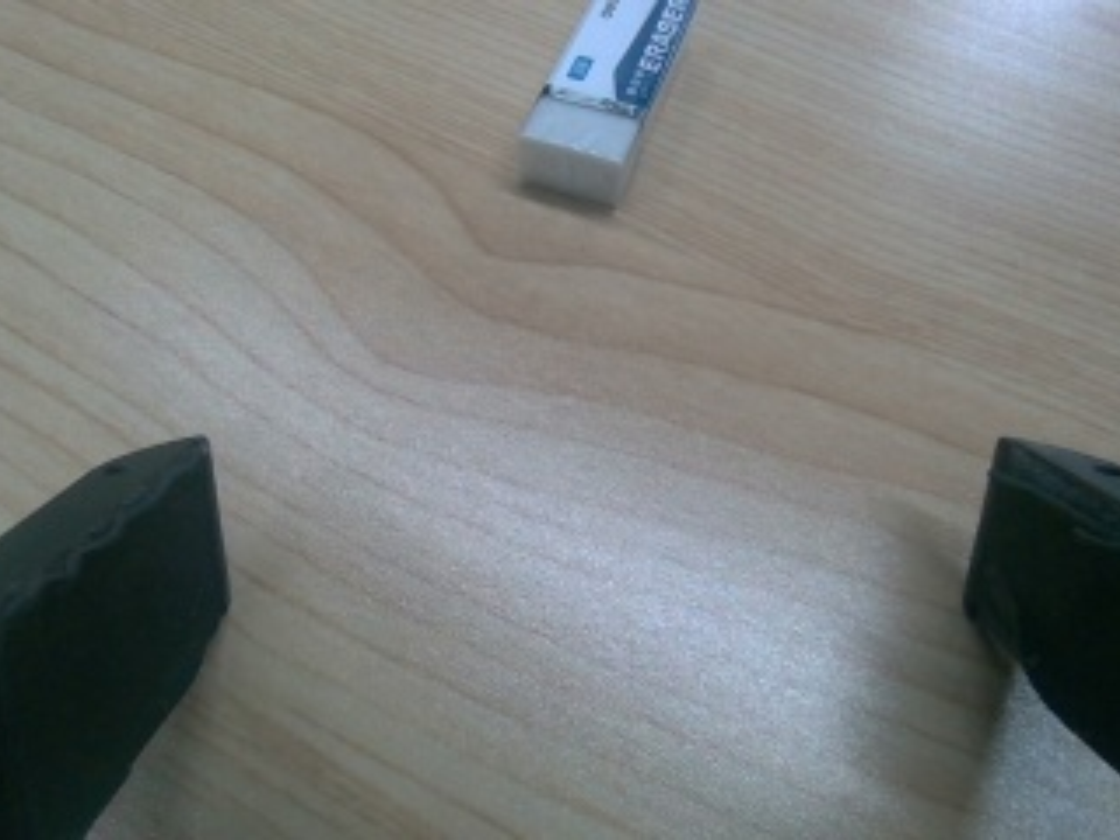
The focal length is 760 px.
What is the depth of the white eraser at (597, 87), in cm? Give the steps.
Real size ≈ 1.8 cm
Edges: (553, 70), (654, 109)
Size in pixels = √((654 - 553)² + (109 - 70)²) = 108 px
Distance = focal length × real size / size in pixels = 760 × 1.8 / 108 = 12.7 cm
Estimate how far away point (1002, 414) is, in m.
0.108
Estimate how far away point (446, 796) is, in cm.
8.7
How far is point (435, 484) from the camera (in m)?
0.104
